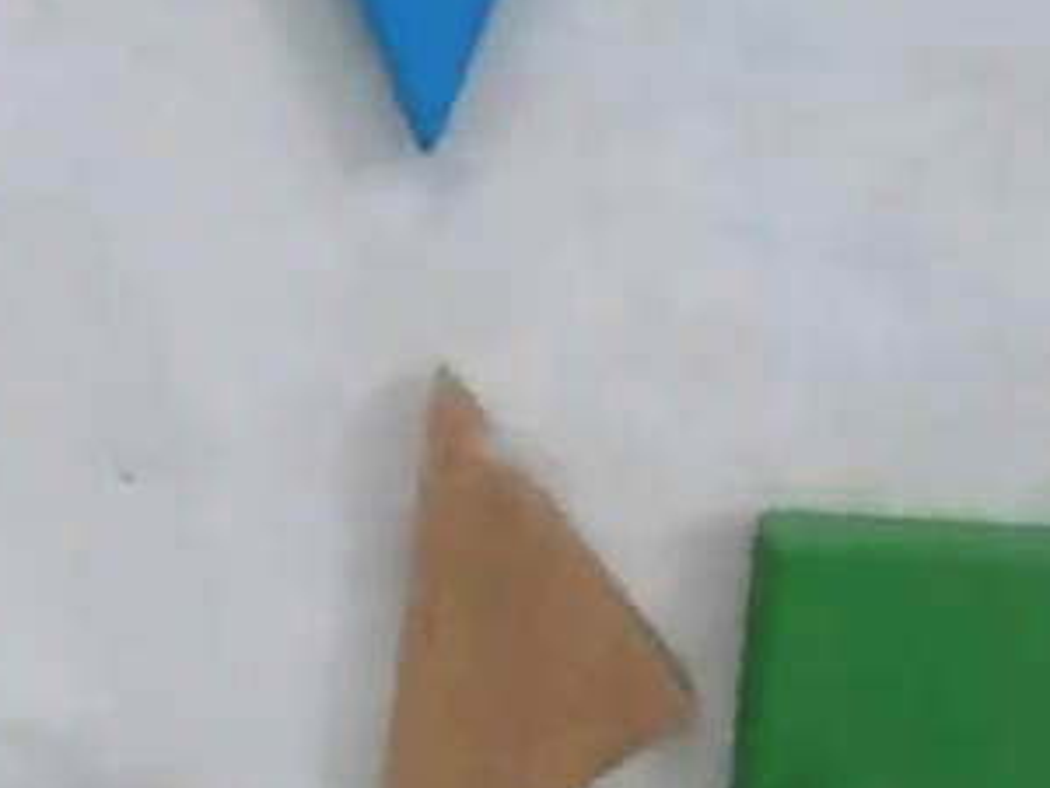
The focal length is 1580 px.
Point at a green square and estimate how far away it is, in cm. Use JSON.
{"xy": [995, 691], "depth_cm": 12.5}
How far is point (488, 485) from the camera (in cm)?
12.6
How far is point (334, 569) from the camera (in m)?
0.133
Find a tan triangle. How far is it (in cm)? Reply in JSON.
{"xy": [533, 674], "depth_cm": 13.1}
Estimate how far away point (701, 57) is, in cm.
11.6
